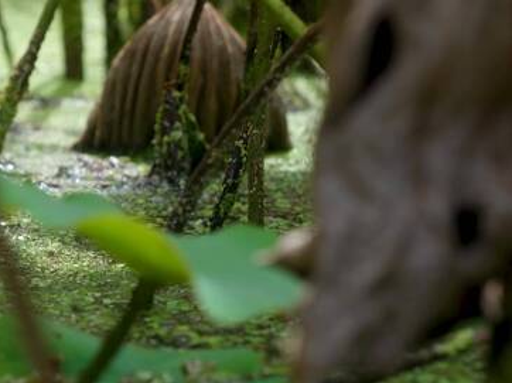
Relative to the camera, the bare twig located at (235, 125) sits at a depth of 1.4 m.
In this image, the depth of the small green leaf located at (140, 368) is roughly 1.2 m.
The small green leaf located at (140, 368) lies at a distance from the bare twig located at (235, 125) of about 0.2 m.
